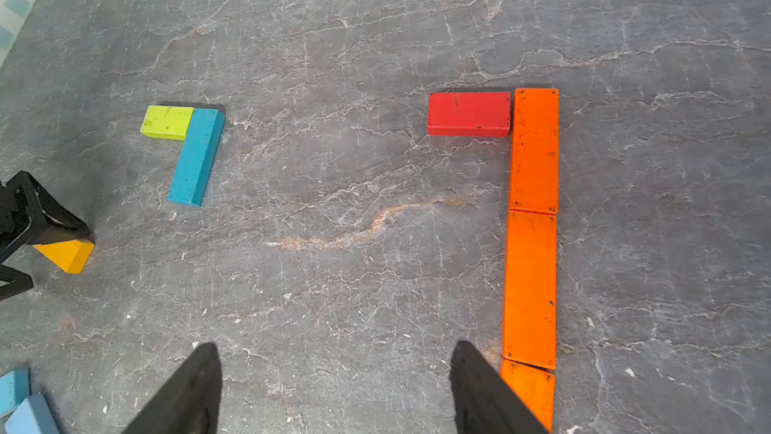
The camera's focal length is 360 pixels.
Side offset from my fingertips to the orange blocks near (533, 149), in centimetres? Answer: I'd say 14.0 cm to the right.
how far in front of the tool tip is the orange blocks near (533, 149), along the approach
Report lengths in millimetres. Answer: 175 mm along the approach axis.
